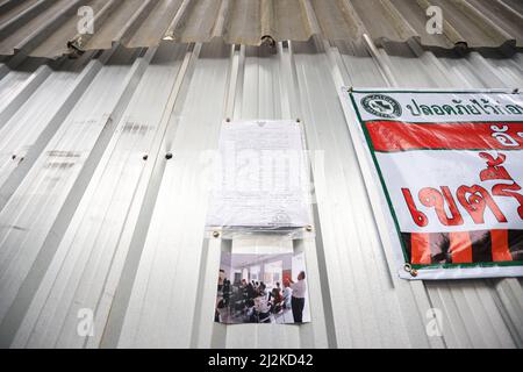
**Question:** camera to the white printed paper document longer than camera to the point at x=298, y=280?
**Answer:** Yes.

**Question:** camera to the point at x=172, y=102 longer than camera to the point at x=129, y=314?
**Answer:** Yes.

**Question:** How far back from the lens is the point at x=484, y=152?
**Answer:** 73.2 cm.

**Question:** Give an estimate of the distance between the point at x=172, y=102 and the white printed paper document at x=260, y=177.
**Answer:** 40.0 cm.

